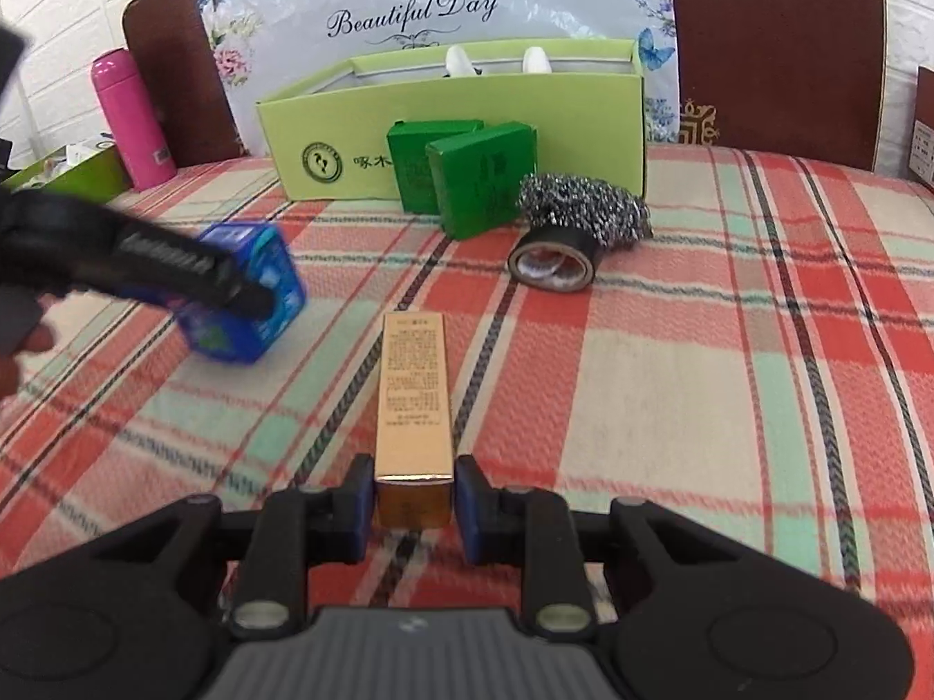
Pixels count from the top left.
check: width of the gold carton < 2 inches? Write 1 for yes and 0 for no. 1
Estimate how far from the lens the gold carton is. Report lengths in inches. 5.7
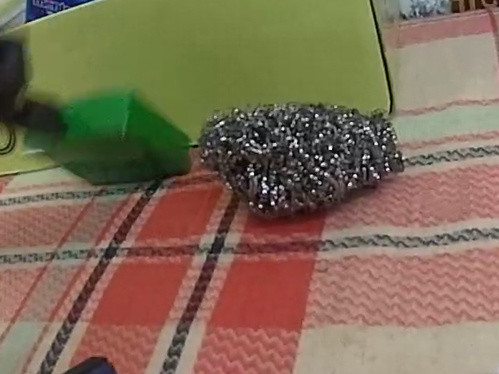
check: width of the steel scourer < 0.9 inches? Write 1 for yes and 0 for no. 0
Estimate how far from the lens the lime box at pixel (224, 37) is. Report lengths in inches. 10.2
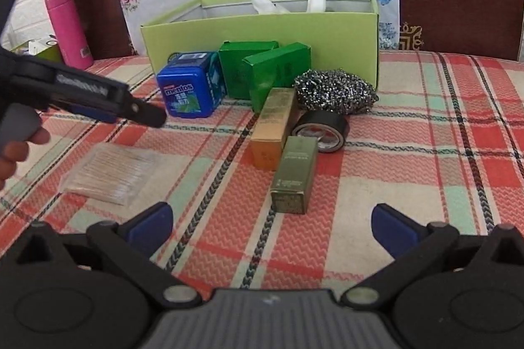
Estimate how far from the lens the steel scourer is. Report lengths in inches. 10.6
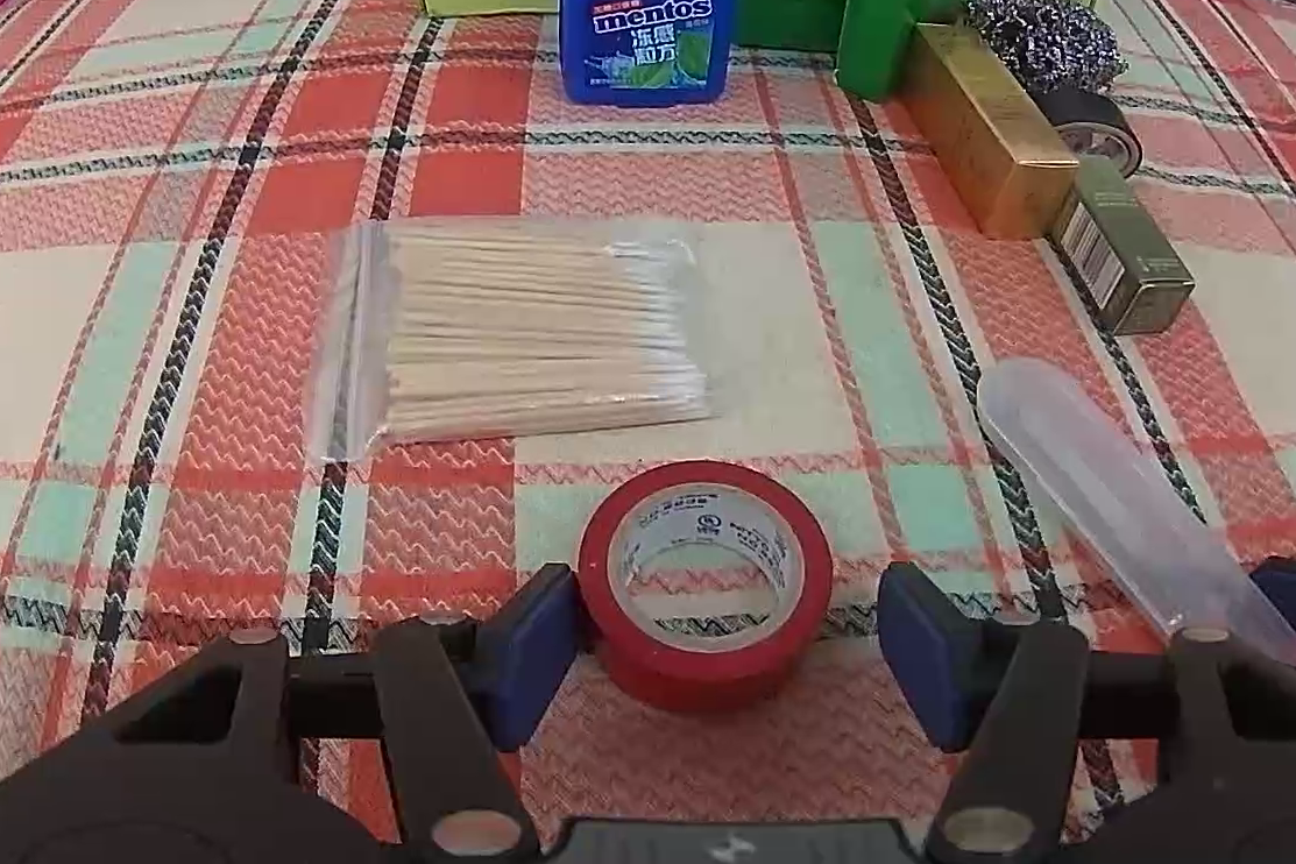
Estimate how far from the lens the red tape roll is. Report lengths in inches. 6.5
